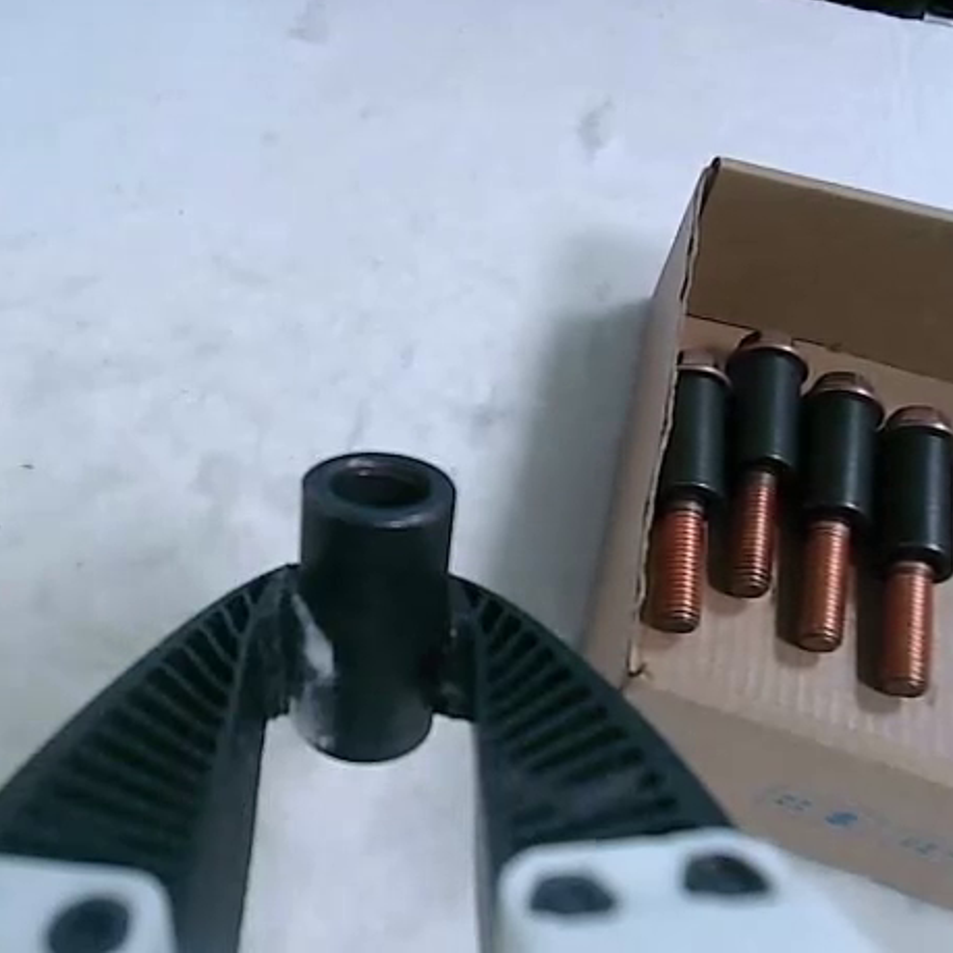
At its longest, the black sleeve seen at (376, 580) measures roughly 4.2 cm.
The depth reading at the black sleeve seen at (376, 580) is 11.7 cm.
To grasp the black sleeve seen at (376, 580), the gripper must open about 2.0 cm.
